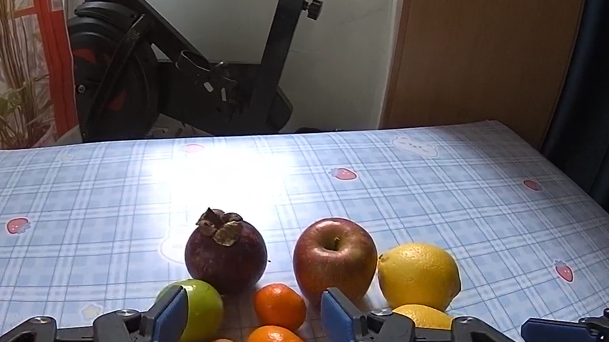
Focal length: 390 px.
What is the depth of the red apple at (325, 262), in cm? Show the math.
Physical size ≈ 6.0 cm
Edges: (293, 265), (377, 259)
Size in the image = √((377 - 293)² + (265 - 259)²) = 84 px
Depth = focal length · physical size / size in the image = 390 · 6.0 / 84 = 27.9 cm
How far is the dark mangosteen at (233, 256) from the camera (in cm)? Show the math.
Physical size ≈ 5.9 cm
Edges: (192, 232), (262, 273)
Size in the image = √((262 - 192)² + (273 - 232)²) = 81 px
Depth = focal length · physical size / size in the image = 390 · 5.9 / 81 = 28.4 cm
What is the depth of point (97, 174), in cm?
41.9
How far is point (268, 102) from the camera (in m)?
1.06
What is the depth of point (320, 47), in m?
1.20
